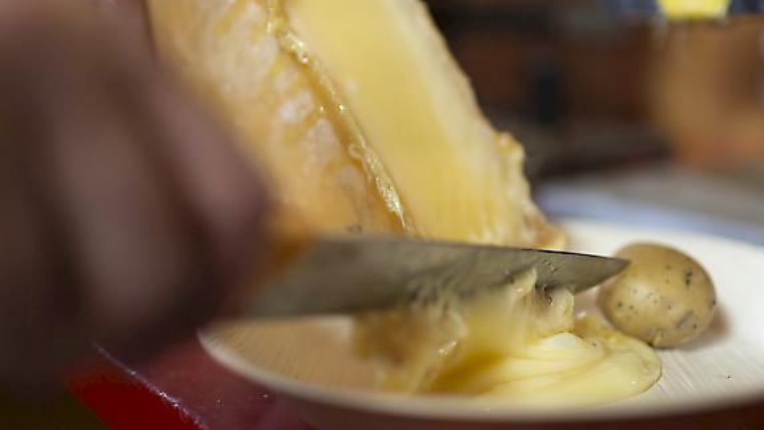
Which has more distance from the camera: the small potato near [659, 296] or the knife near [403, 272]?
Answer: the small potato
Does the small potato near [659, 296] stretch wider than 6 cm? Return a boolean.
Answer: false
